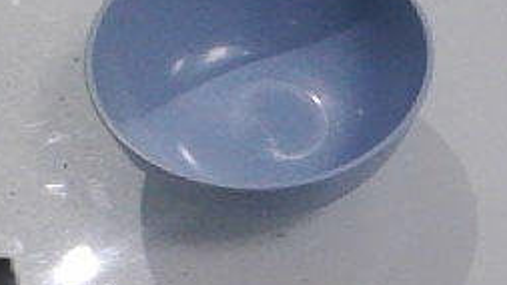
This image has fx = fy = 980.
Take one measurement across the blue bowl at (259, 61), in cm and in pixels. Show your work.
Actual size ≈ 13.2 cm
Opposite edges: (88, 41), (426, 86)
Apparent size = sqrt((426 - 88)^2 + (86 - 41)^2) = 341 px
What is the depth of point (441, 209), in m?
0.397
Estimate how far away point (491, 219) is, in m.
0.393
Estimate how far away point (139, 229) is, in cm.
39.3
